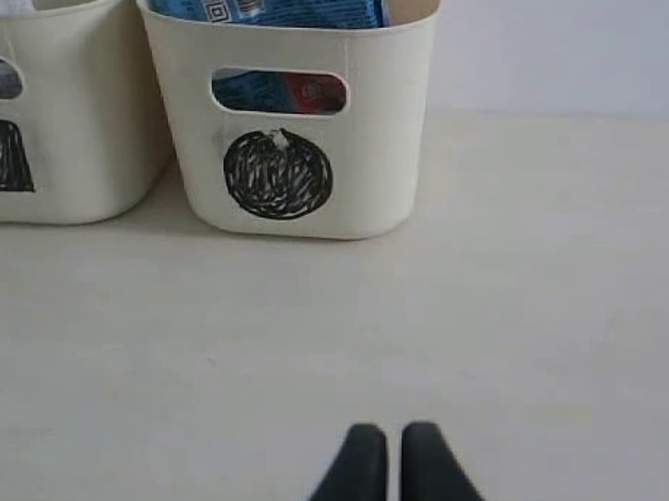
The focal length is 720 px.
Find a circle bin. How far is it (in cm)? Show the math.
Pixel: (358, 151)
Opposite edges: (172, 126), (425, 92)
Size in the image = √((425 - 172)² + (126 - 92)²) = 255 px
Physical size ≈ 15.5 cm
Distance = focal length × physical size / size in the image = 720 × 15.5 / 255 = 43.8 cm
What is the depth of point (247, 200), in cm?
45.5
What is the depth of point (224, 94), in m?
0.46
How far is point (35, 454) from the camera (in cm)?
33.0
